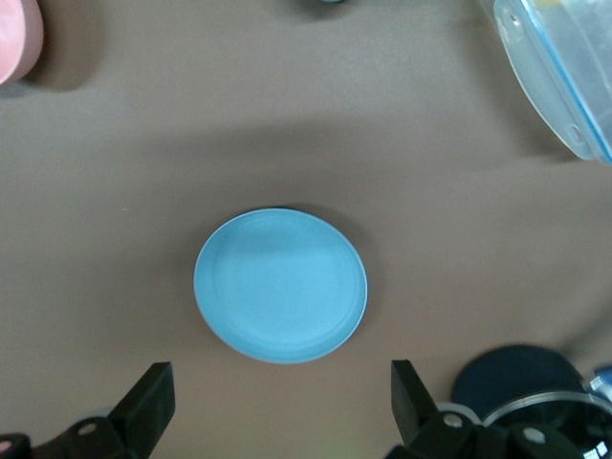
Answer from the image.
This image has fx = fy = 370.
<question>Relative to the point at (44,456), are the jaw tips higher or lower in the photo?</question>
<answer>The jaw tips are higher in the photo.</answer>
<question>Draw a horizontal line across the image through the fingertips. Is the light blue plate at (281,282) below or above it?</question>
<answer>The light blue plate at (281,282) appears above the fingertips in the image.</answer>
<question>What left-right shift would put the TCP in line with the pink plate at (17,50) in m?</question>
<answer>Should be 0.276 meters left.</answer>
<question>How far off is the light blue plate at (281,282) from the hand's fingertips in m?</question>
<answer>Something like 0.280 meters.</answer>
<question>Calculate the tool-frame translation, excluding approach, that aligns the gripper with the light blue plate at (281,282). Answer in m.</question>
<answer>Move the gripper 0.019 meters left and 0.034 meters down.</answer>
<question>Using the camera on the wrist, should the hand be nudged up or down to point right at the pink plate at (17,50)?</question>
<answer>Nudge it up.</answer>
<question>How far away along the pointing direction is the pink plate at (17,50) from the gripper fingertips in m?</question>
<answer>Something like 0.230 meters.</answer>
